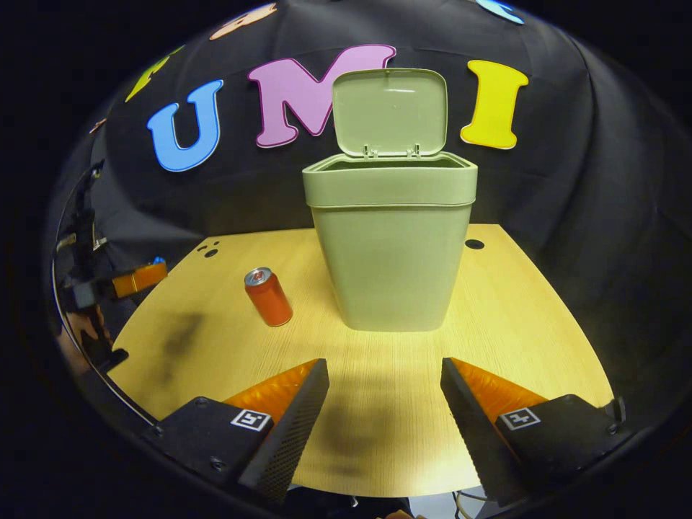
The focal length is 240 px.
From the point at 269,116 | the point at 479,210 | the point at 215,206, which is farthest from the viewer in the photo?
the point at 215,206

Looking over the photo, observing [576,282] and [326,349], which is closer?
[326,349]

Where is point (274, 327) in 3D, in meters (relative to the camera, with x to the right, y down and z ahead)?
(-0.141, 0.144, 0.411)

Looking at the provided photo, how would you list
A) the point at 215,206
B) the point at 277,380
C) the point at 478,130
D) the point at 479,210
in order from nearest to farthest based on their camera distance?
the point at 277,380
the point at 478,130
the point at 479,210
the point at 215,206

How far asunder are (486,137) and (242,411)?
0.647 m

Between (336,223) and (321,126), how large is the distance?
36.3 cm

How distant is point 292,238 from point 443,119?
55.6 centimetres

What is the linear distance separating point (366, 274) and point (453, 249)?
0.116 metres

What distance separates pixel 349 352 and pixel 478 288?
29.0 cm

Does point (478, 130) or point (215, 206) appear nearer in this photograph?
point (478, 130)

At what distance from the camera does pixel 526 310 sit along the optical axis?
13.09 inches

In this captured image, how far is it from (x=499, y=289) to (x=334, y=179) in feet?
1.307

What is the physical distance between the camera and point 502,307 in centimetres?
35.5

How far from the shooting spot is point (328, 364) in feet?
1.077

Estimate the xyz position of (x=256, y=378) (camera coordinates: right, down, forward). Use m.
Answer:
(-0.156, 0.217, 0.315)

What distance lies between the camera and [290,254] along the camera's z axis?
0.634m

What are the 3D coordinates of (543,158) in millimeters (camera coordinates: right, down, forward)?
(508, -324, 391)

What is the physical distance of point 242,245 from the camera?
0.726 meters

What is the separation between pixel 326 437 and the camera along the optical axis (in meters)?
0.219

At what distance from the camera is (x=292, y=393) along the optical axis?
104 mm

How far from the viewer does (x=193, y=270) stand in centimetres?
64.7

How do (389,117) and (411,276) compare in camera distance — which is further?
(389,117)

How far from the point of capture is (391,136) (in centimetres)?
33.7
